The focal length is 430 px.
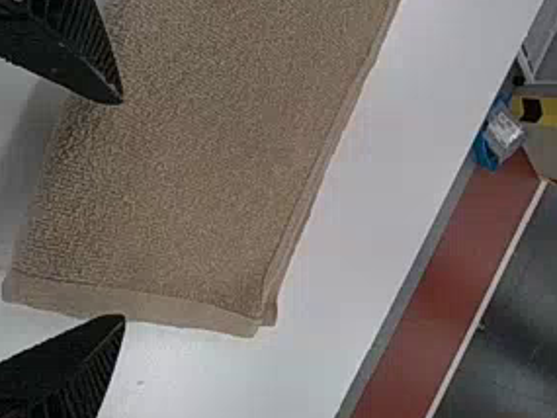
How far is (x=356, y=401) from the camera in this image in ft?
6.538

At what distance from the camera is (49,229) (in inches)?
7.80

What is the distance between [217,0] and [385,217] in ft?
0.746

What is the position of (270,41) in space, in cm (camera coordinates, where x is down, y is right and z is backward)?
(-9.2, -0.4, -23.3)

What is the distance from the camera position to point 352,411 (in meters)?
1.992

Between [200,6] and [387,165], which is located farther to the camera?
[387,165]

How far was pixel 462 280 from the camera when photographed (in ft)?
7.673

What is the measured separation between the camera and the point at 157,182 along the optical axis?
0.218 metres

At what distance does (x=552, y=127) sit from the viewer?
1.972 m

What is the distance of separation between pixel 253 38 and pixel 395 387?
232.5 cm

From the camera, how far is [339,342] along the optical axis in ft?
1.222

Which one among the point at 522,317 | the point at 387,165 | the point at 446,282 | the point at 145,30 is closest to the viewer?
the point at 145,30

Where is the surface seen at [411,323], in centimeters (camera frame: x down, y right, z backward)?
(57.6, 66.9, -211.1)

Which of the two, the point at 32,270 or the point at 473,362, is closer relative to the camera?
the point at 32,270

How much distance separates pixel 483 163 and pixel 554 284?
2160 millimetres

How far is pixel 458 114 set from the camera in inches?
15.36

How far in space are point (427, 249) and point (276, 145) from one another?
188.0 cm

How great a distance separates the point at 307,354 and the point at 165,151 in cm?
21.7

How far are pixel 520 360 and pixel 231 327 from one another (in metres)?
4.044

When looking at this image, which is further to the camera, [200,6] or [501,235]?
[501,235]

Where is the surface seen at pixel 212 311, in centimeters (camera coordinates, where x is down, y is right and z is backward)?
(6.3, -4.1, -26.2)

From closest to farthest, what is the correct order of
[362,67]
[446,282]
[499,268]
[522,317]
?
[362,67], [446,282], [499,268], [522,317]

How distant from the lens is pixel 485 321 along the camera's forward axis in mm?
2748
